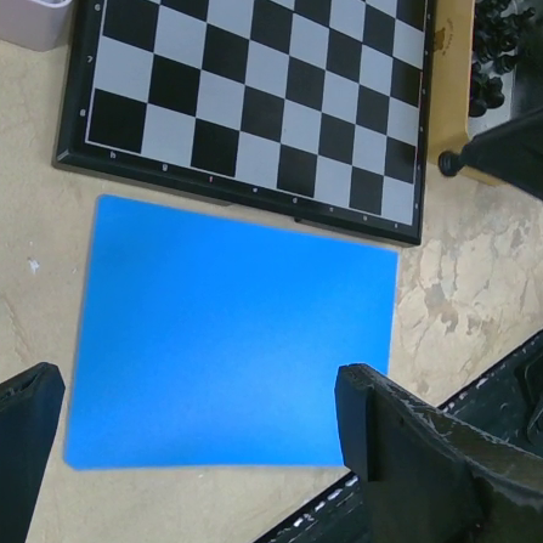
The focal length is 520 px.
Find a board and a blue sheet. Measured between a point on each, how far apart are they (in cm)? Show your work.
Board: at (248, 94), depth ~ 34.2 cm
Blue sheet: at (233, 306), depth ~ 34.4 cm
Difference across the image ~ 14.0 cm
Depth difference = 34.4 - 34.2 = 0.2 cm
Distance = sqrt(difference across the image**2 + depth difference**2) = sqrt(14.0**2 + 0.2**2) = 14.0 cm
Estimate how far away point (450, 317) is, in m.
0.450
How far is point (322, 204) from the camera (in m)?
0.368
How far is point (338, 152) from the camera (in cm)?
37.6
